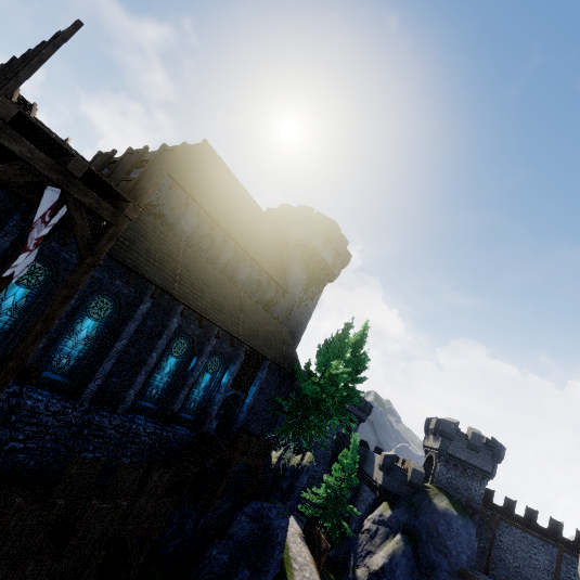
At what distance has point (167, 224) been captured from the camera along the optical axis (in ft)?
64.0

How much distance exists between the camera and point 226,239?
923 inches

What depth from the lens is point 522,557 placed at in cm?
3331

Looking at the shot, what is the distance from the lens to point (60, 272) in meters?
14.1

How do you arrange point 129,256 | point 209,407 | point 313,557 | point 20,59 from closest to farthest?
point 20,59
point 129,256
point 209,407
point 313,557

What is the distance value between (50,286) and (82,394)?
15.9 ft

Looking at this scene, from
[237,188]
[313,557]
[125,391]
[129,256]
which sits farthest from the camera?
[313,557]

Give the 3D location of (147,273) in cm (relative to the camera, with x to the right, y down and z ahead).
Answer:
(-669, -80, 1671)

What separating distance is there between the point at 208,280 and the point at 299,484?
698 inches

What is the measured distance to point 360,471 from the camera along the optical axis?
158 feet

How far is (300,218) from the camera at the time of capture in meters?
32.8

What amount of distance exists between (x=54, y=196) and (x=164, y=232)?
957cm

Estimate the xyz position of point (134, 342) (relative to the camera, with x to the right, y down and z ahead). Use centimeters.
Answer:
(-750, 249, 1731)

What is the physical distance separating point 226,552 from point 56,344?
49.4ft

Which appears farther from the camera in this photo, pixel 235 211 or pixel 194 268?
pixel 235 211

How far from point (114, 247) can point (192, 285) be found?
16.4 ft

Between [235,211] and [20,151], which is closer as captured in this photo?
[20,151]

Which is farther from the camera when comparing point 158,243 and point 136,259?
point 158,243

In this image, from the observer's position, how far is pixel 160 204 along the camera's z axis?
793 inches

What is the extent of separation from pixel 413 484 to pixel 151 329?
31878mm

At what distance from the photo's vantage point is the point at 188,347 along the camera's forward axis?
1999 cm

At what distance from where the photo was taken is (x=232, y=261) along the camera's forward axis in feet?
82.9

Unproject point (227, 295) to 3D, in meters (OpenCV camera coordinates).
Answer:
(-3.99, 0.31, 22.53)
